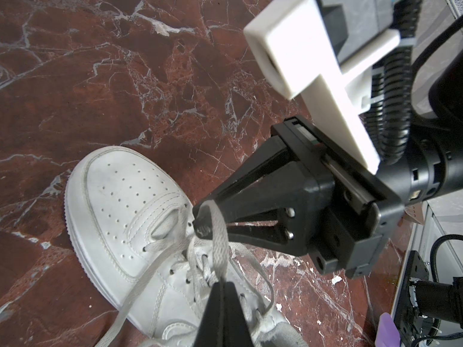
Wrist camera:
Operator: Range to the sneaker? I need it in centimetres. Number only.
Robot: 15.2
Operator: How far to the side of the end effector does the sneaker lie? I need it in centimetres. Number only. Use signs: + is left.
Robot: +5.7
